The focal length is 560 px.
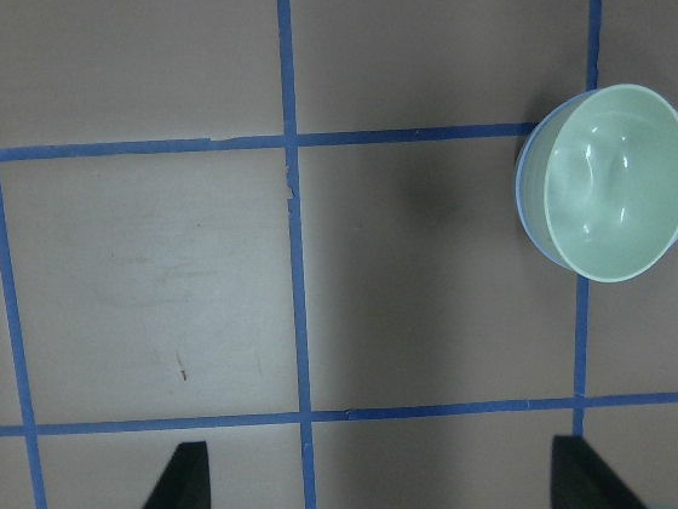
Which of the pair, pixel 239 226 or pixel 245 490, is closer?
pixel 239 226

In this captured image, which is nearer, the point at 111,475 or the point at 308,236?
the point at 308,236

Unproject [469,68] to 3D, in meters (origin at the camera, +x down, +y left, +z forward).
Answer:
(-0.146, -0.102, 0.441)

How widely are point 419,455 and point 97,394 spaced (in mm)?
287

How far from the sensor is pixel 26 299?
467 mm

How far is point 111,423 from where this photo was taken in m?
0.49

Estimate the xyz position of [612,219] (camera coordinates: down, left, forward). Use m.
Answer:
(-0.027, -0.215, 0.444)

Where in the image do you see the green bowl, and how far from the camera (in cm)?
[616,179], 44.4 cm

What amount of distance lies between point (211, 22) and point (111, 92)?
0.10 meters

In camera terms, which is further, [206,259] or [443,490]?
[443,490]

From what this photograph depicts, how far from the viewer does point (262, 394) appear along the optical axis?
1.601ft

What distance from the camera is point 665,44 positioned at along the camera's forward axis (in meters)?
0.44

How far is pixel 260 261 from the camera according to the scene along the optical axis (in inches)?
18.34

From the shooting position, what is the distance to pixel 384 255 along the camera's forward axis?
0.47 m

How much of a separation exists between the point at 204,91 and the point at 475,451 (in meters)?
0.39

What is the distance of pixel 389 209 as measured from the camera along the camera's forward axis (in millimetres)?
461

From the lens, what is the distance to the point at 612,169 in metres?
0.44

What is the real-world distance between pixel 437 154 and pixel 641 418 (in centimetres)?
29.8
